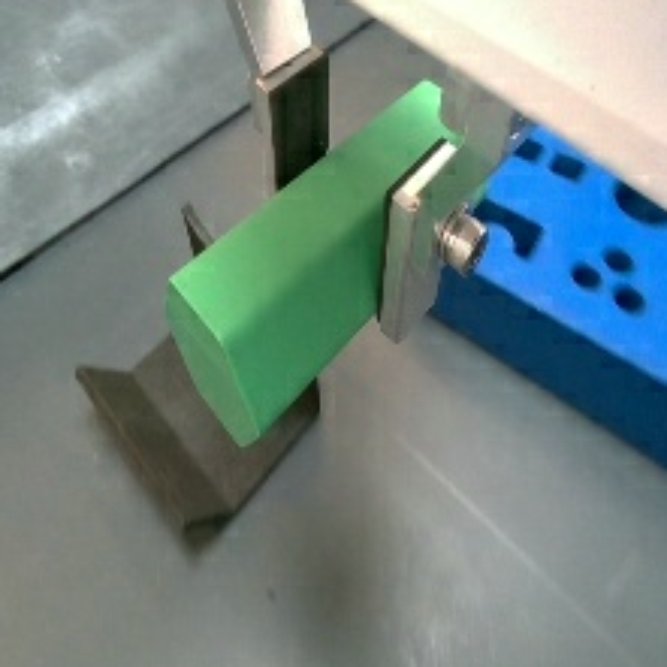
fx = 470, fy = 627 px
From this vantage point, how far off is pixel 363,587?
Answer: The distance between the lens and pixel 363,587 is 26.3 cm.
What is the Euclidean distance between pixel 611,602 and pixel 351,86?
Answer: A string stretched from pixel 611,602 to pixel 351,86 would measure 44.0 cm.
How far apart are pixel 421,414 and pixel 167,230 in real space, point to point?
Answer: Pixel 167,230 lies at a distance from pixel 421,414 of about 25.6 cm.
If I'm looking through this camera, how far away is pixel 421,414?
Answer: Pixel 421,414 appears at a camera distance of 31.6 cm.
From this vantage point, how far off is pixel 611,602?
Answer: Along the camera's viewing axis, pixel 611,602 is 25.3 cm out.
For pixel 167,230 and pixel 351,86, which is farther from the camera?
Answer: Comparing pixel 167,230 with pixel 351,86, the object at greater depth is pixel 351,86.
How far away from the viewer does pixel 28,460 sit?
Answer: In this image, the depth of pixel 28,460 is roughly 31.0 cm.
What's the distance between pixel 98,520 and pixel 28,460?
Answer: The segment joining pixel 98,520 and pixel 28,460 has a length of 6.7 cm.
